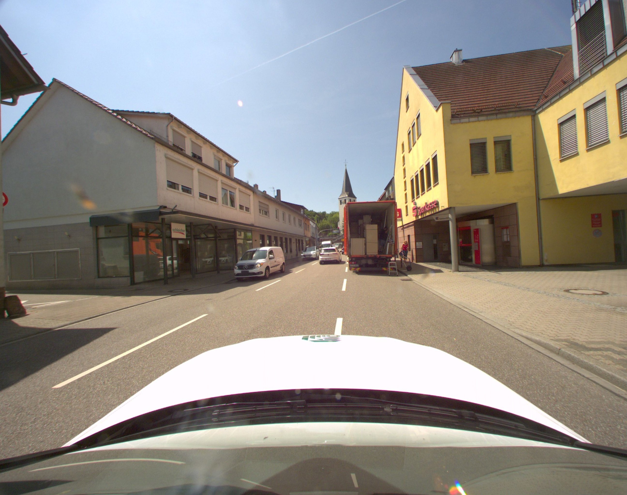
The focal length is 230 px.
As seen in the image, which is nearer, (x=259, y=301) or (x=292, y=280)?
(x=259, y=301)

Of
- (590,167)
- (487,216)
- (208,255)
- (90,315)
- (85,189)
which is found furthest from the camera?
(208,255)

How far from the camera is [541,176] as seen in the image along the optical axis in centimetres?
1064

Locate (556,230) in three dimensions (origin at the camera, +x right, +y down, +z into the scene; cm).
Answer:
(1084, -70, 1065)

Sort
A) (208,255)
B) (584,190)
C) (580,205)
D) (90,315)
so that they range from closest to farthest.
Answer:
(90,315) < (584,190) < (580,205) < (208,255)

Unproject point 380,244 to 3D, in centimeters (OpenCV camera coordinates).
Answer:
(401, -9, 1492)

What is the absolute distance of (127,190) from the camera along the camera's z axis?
11.4m

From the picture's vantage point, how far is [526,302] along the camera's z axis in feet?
18.2

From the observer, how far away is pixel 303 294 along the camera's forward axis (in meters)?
7.53

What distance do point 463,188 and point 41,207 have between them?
21671mm

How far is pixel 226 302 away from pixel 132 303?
3.49 m

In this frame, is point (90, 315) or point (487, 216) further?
point (487, 216)

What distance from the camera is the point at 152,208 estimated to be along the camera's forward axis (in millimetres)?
11153

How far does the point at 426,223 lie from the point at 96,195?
1964 centimetres

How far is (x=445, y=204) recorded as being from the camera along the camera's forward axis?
37.8ft

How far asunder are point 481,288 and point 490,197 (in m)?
5.79

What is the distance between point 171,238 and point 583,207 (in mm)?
19678

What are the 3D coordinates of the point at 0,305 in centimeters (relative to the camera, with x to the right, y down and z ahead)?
(-847, 156, 626)

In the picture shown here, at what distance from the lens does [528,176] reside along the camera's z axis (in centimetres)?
1080

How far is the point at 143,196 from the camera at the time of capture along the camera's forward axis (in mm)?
11158

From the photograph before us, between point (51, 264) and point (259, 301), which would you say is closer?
point (259, 301)

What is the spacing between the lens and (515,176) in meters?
10.8

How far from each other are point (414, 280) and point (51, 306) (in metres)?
13.0
